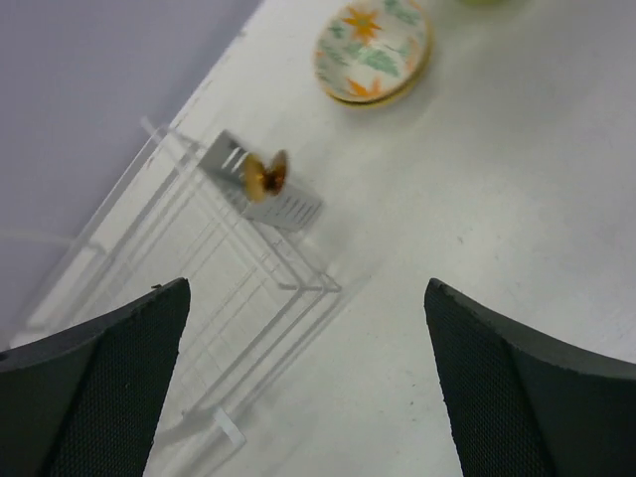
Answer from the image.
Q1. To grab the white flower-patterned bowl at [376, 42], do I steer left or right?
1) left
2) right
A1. 2) right

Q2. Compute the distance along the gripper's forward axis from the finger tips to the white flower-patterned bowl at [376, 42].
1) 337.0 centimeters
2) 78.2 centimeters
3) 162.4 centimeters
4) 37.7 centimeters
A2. 4) 37.7 centimeters

